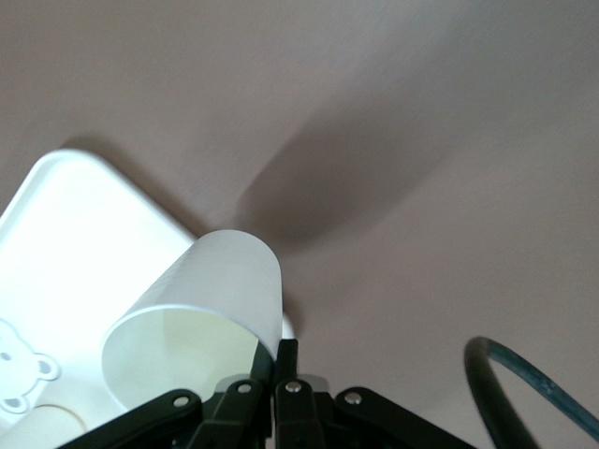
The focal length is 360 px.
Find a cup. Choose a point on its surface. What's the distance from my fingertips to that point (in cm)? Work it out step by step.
Where the fingertips would meet: at (277, 357), depth ≈ 16.4 cm
Cup: at (192, 332), depth ≈ 18.7 cm
Ahead = object depth - fingertip depth = 18.7 - 16.4 = 2.3 cm
Right of the fingertips ≈ -4.6 cm
Down from the fingertips ≈ -0.4 cm
Total distance = sqrt(ahead^2 + right^2 + down^2) = sqrt(2.3^2 + (-4.6)^2 + (-0.4)^2) = 5.2 cm
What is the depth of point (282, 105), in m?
0.216
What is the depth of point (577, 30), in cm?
18.9
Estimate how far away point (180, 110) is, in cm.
22.2
